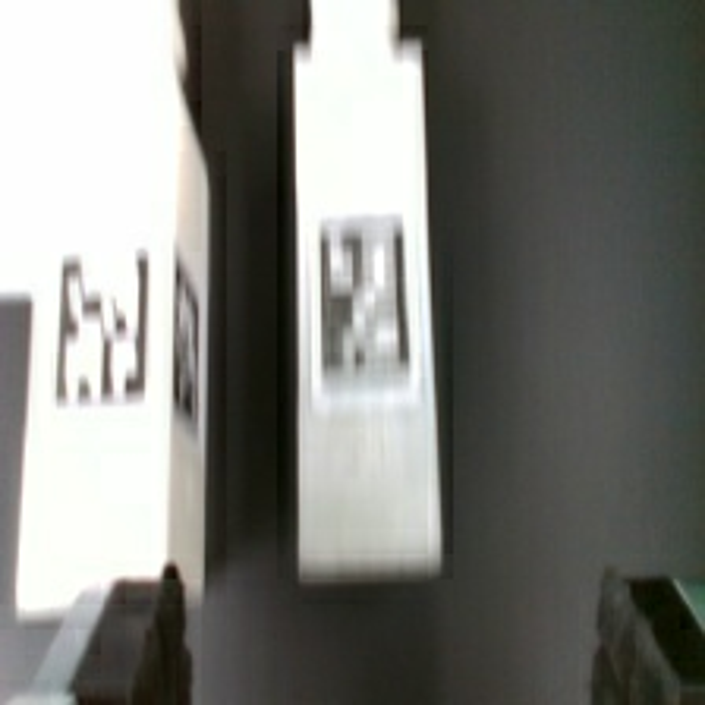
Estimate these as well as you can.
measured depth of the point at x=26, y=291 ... 13.8 centimetres
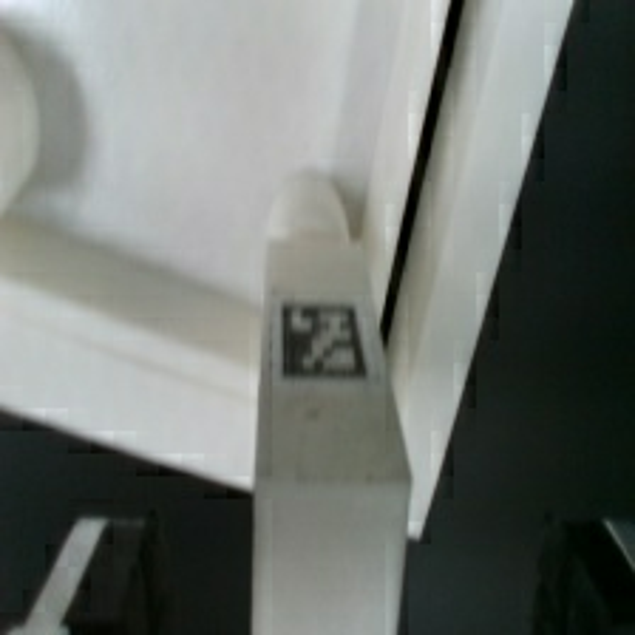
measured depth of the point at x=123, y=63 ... 15.4 centimetres
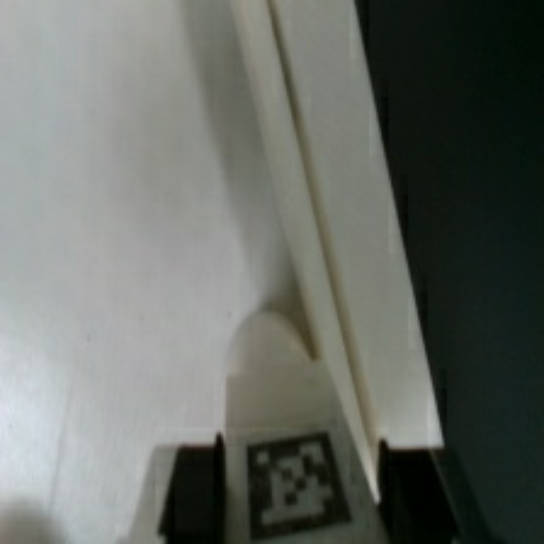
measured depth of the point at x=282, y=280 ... 14.1 centimetres
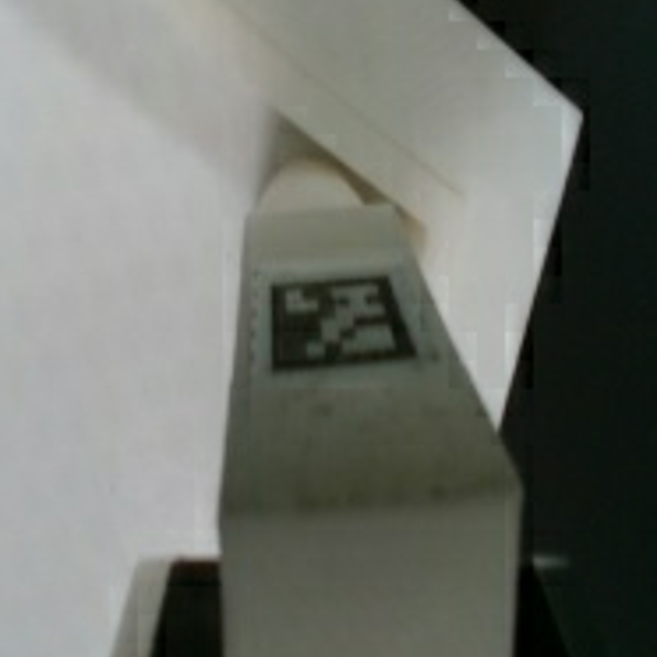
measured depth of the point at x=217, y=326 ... 14.9 centimetres
